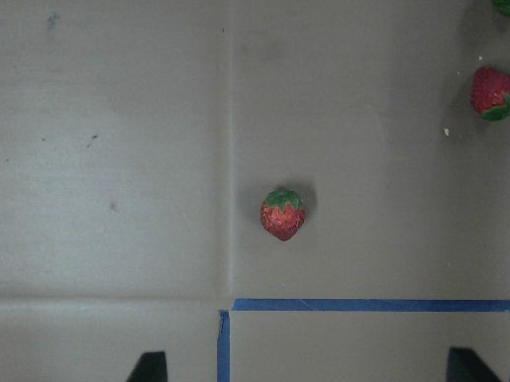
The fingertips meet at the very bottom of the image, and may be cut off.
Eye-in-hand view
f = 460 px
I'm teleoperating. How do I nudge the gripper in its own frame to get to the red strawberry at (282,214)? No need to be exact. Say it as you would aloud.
left: zero inches, up: one inch, forward: six inches
